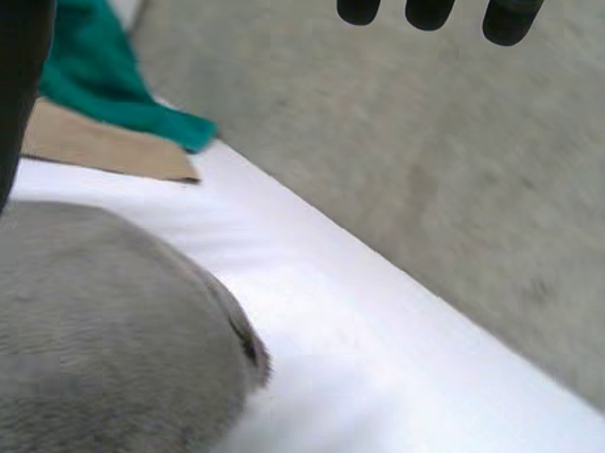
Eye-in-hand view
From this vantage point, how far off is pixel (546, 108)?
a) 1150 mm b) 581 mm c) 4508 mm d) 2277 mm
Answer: b
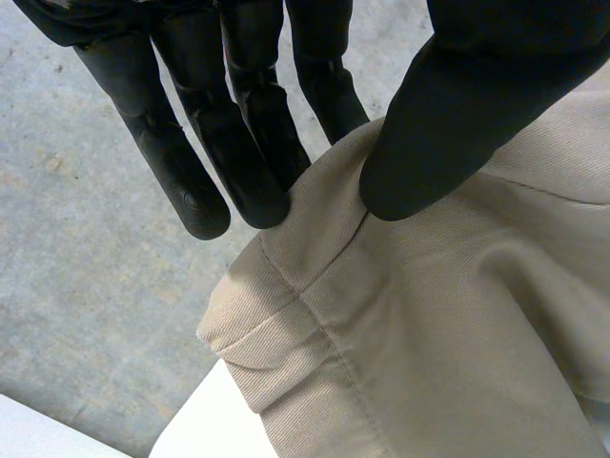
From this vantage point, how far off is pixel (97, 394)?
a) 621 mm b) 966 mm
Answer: a
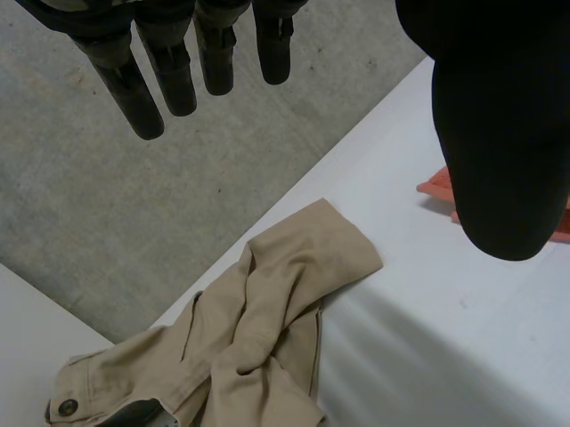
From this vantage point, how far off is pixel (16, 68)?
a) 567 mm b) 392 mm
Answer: a
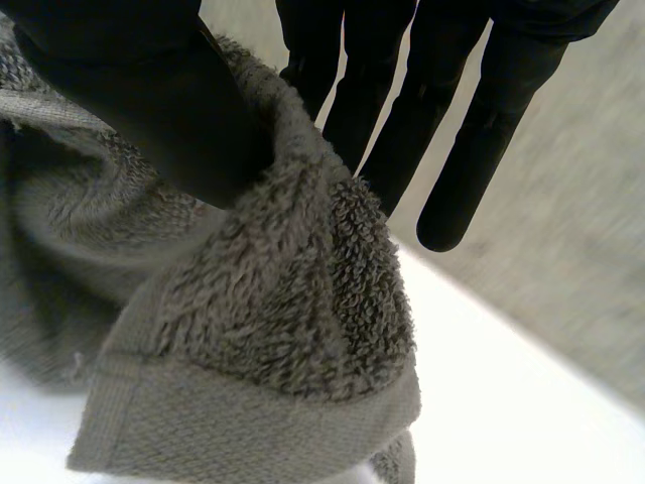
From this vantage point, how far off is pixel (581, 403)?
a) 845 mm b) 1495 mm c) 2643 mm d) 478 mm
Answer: d
